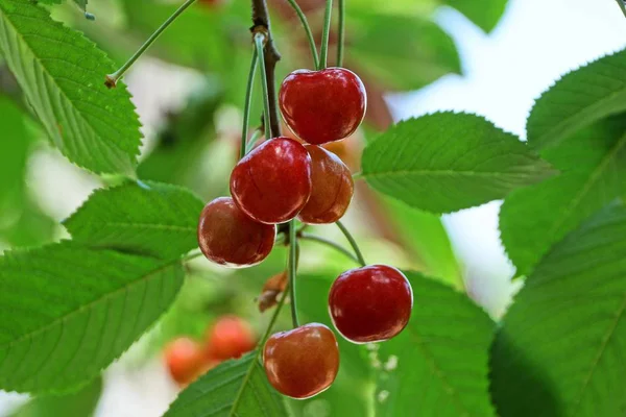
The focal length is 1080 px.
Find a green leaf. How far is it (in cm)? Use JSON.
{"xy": [450, 163], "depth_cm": 31.2}
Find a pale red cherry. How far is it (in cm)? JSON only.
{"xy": [327, 188], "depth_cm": 27.3}
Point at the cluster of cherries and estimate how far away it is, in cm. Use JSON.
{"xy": [314, 202], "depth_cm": 27.4}
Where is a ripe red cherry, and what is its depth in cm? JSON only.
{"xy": [322, 103], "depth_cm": 26.5}
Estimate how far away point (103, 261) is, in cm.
31.2
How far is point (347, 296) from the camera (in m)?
0.281
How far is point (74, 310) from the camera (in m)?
0.312
